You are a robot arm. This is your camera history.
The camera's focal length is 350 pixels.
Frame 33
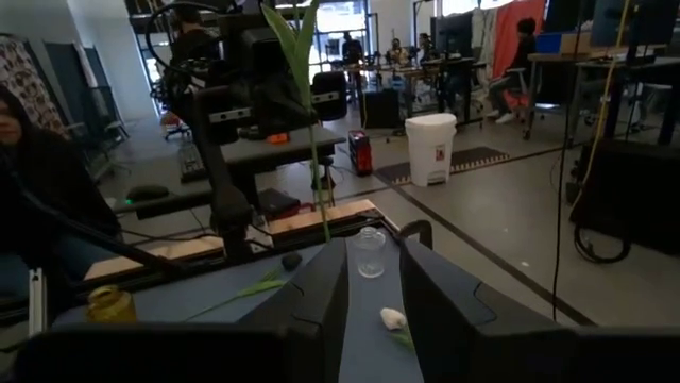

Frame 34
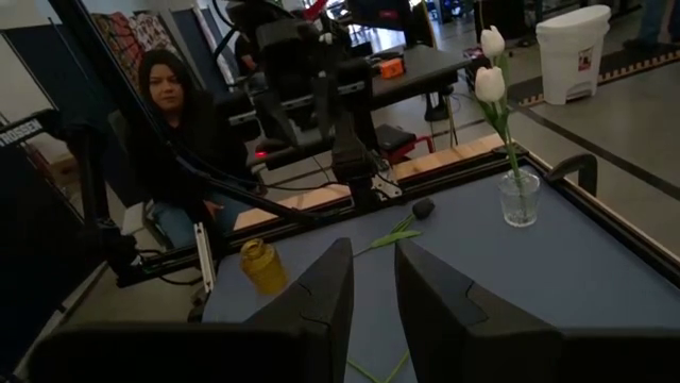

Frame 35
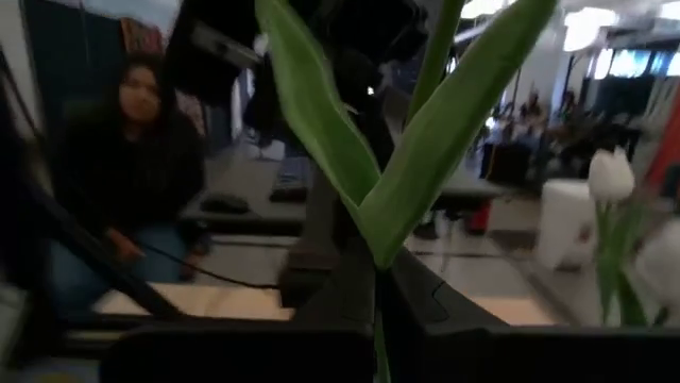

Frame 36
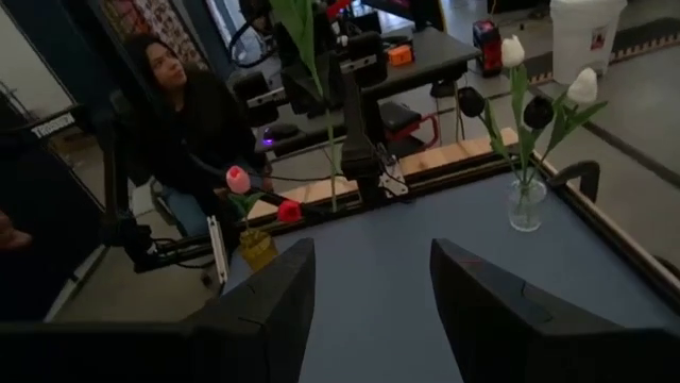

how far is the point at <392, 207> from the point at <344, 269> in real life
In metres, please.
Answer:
My estimate is 0.20m.
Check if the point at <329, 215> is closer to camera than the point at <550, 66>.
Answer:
Yes.
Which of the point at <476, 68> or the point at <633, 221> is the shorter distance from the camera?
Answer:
The point at <633, 221> is nearer.
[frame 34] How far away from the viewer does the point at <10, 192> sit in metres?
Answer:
Depth: 2.23m.
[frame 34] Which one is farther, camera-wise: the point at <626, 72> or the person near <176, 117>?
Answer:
The point at <626, 72> is farther.
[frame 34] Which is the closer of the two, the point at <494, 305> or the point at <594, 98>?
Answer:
The closer one is the point at <494, 305>.
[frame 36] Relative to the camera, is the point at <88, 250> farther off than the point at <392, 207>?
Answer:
Yes.
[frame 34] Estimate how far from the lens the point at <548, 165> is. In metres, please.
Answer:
Somewhere near 0.72m.
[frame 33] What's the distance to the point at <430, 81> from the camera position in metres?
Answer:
4.82m, roughly.
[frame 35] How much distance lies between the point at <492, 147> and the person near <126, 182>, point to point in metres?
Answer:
That's roughly 4.09m.
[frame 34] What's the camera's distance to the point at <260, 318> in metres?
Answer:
Roughly 0.06m.
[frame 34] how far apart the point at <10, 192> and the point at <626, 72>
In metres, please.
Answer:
Just about 4.63m.
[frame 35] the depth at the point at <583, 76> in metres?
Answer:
I'd estimate 4.01m.
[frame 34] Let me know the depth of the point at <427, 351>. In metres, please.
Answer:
Roughly 0.08m from the viewpoint.
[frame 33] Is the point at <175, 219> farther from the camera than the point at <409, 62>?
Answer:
No.
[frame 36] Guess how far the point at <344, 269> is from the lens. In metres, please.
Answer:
About 0.70m.
